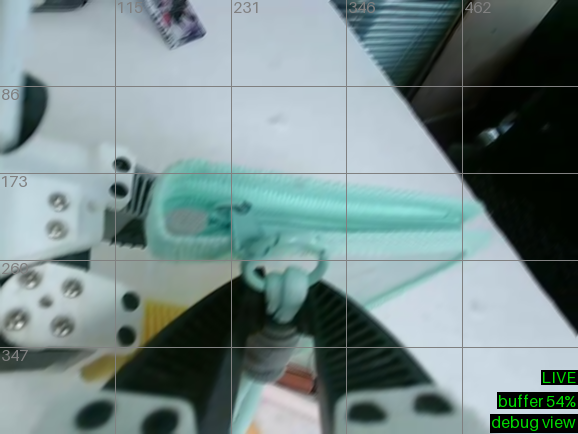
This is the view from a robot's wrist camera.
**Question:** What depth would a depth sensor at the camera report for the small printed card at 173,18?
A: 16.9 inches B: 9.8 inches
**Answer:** A: 16.9 inches

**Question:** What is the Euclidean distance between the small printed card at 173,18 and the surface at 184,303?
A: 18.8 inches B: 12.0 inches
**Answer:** B: 12.0 inches

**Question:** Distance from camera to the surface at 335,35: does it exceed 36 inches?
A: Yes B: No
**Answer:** B: No

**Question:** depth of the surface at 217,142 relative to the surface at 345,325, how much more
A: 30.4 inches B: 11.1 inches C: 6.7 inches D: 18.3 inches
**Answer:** B: 11.1 inches

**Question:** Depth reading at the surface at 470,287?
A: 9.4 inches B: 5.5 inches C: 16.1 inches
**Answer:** C: 16.1 inches

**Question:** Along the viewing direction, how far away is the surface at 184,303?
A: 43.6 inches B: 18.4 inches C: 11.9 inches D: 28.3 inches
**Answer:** C: 11.9 inches

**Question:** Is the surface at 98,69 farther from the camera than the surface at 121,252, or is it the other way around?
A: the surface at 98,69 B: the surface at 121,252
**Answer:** A: the surface at 98,69

